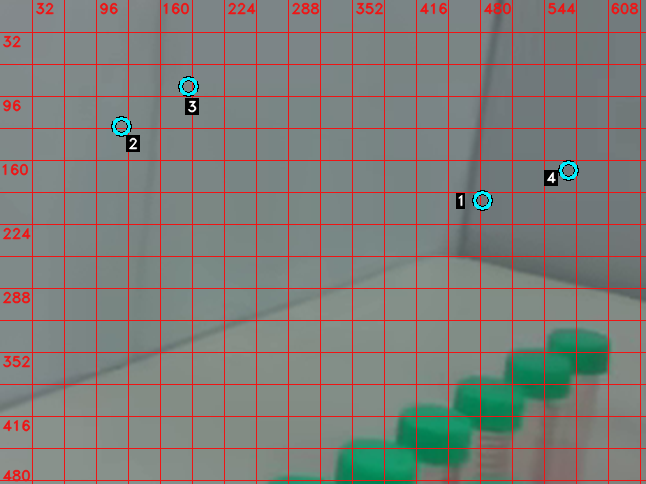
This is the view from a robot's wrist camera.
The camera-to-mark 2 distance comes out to 69.2 cm.
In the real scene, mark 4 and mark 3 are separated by 36.0 cm, point to point.
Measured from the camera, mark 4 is 100.2 cm away.
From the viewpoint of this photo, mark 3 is 73.1 cm away.
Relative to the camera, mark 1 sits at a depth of 103.4 cm.
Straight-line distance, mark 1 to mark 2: 40.4 cm.
